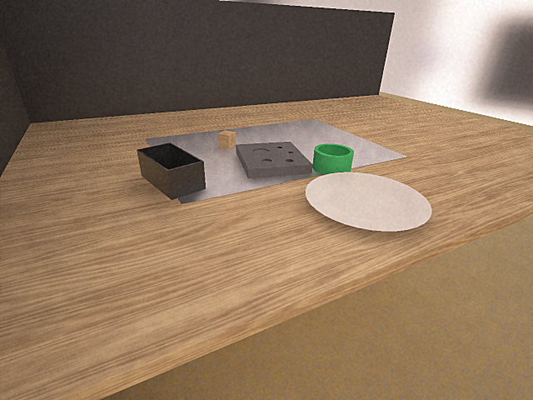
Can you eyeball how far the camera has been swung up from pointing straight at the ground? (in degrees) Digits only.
61
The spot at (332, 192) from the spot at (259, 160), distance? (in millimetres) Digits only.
197
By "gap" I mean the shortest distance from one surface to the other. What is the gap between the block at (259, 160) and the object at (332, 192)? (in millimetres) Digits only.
43
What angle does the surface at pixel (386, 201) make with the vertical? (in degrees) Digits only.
90
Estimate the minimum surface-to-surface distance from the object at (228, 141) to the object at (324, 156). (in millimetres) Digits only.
249
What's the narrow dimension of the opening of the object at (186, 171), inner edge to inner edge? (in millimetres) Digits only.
72
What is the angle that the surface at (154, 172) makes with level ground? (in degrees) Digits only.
90
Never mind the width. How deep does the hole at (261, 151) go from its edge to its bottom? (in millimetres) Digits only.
3
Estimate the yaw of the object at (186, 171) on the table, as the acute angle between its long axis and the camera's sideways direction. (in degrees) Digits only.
48
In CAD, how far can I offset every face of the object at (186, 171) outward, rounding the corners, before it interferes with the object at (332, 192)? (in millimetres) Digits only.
208
